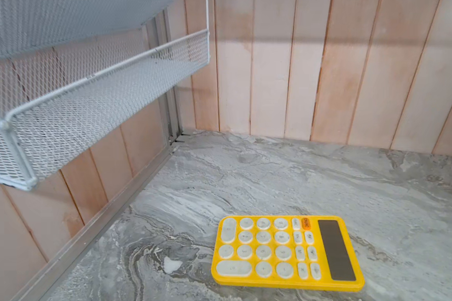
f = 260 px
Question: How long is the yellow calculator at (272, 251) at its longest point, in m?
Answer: Estimated 0.137 m.

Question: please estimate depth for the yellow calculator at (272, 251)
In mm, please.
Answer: 261 mm, roughly.

